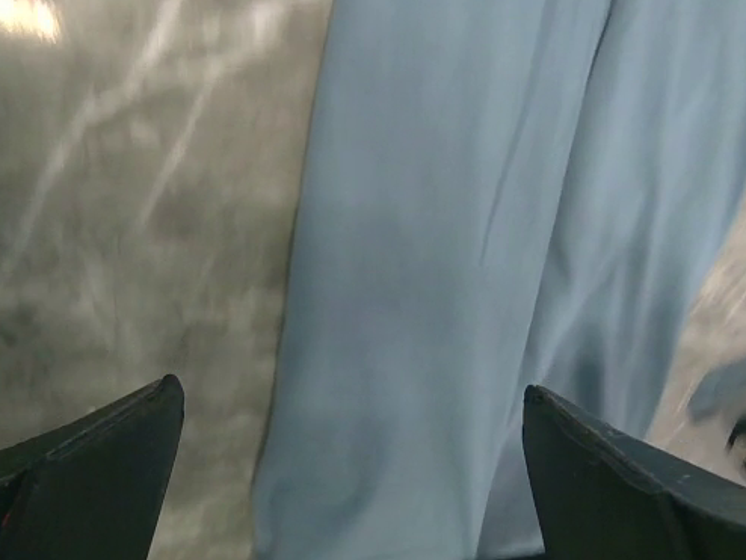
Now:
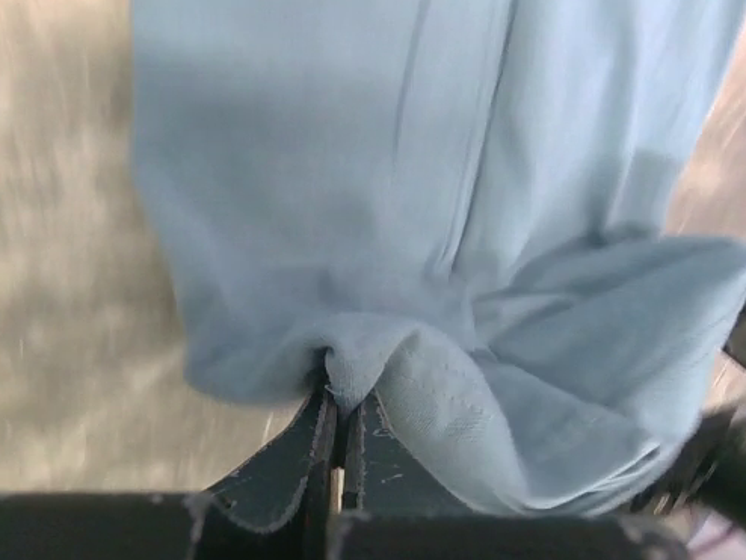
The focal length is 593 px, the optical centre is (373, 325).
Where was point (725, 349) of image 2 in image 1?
moved
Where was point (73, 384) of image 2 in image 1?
[201, 467]
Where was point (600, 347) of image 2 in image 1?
hidden
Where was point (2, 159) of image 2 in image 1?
[195, 301]
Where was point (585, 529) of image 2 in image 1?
on the gripper
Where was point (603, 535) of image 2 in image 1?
on the gripper
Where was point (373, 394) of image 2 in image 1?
moved
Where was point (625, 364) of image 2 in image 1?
hidden
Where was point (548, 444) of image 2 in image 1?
out of view
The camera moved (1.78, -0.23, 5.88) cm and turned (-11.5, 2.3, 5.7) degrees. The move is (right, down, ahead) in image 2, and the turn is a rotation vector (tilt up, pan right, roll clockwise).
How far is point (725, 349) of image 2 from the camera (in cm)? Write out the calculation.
In image 1: it moved, so can't triangulate
Estimated depth ~ 21.2 cm
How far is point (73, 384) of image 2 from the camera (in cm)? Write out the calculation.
In image 1: (201, 467)
Lens distortion: small
Corrected for the turn = (201, 467) rotated by (11.5, -2.3, -5.7) degrees = (189, 364)
Shift in x = 189 - 73 = 116 px
Pixels from centre = 189 - 373 = -184 px
Depth = (focal length * move right - pixels from centre * move ahead) / shift = (593 * 1.78 - (-184) * 5.88) / 116 = (1055.54 - (-1081.92)) / 116 = 2137.46 / 116 = 18.4 cm
